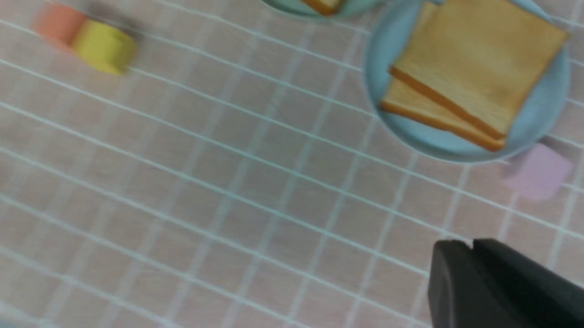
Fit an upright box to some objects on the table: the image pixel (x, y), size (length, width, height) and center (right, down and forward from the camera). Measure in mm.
pink block: [537, 174], [41, 40, 36], [208, 10, 359] mm
yellow block: [106, 48], [47, 39, 34], [-180, -108, 407] mm

